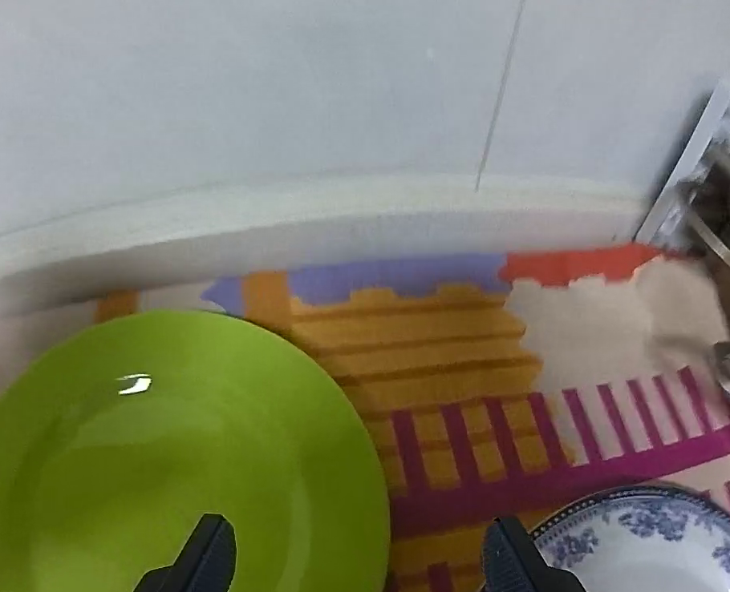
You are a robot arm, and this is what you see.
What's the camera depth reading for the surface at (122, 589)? 0.160 m
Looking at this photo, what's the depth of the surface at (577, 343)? 0.262 m
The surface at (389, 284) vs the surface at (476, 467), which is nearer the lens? The surface at (476, 467)
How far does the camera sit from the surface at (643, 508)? 0.190 m
